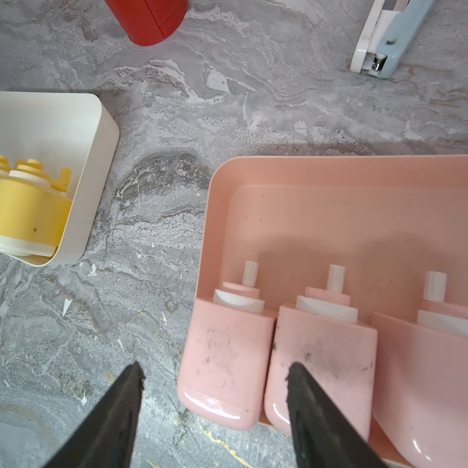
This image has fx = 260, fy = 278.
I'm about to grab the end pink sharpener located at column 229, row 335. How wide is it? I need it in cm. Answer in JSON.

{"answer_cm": 5.2}

